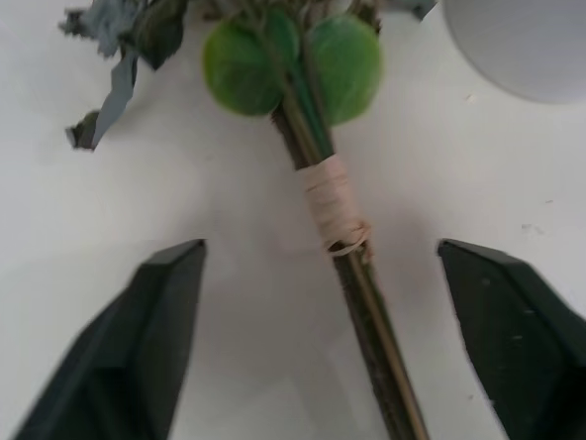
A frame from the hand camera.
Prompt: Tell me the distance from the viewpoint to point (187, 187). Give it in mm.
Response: Its depth is about 131 millimeters.

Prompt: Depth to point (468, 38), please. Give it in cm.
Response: The depth is 14.3 centimeters.

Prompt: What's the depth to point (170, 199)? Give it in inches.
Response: Close to 5.1 inches.

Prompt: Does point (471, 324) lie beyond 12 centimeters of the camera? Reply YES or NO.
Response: NO

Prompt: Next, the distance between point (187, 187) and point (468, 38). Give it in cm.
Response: That's roughly 11.4 centimeters.

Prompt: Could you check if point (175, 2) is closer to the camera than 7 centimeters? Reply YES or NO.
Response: NO

